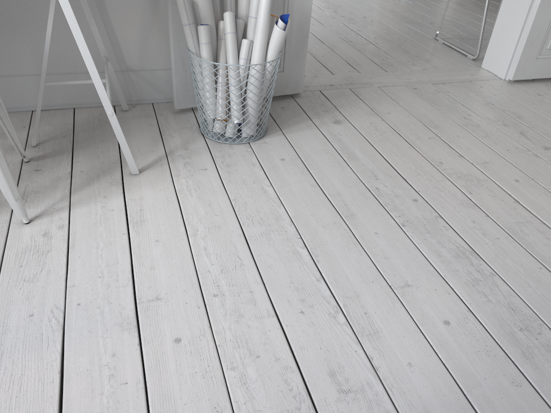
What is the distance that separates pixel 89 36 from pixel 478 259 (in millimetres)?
1764

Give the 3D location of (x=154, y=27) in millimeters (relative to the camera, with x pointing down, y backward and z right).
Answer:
(-776, -2089, -531)

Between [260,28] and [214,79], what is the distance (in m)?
0.28

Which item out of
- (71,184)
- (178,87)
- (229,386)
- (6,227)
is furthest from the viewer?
(178,87)

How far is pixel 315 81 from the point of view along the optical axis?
8.61 feet

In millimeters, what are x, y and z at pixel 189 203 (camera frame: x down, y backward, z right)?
(-4, -1625, -292)

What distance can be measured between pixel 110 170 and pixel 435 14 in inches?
136

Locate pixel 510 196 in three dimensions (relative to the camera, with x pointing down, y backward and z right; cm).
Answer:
(-3, -181, 89)

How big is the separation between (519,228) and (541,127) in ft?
3.15

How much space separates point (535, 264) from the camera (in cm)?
149

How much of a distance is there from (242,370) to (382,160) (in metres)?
1.15

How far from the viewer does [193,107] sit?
2.26 m

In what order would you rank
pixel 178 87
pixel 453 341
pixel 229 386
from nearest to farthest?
pixel 229 386 → pixel 453 341 → pixel 178 87

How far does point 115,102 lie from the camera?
222cm

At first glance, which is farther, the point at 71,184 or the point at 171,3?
the point at 171,3

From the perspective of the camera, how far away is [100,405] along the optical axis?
101 centimetres

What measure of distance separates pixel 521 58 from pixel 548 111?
40 centimetres

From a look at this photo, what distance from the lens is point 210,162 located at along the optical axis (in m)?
1.86

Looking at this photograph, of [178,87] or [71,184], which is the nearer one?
[71,184]

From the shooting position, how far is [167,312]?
1.23 metres

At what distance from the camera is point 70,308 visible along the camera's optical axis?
48.1 inches

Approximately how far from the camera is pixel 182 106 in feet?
7.14

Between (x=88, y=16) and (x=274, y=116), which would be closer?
(x=88, y=16)
